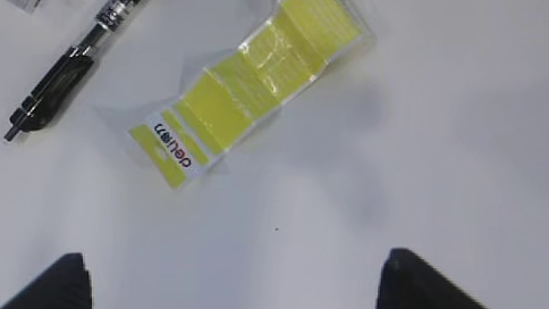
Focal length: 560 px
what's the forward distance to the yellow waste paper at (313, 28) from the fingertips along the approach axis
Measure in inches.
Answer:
About 6.1in, forward only.
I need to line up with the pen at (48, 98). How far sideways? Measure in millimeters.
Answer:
Roughly 88mm to the left.
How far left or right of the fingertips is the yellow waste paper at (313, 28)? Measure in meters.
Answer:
For the yellow waste paper at (313, 28): 0.041m to the right.
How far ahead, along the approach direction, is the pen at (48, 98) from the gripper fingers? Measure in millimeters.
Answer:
Something like 168mm.
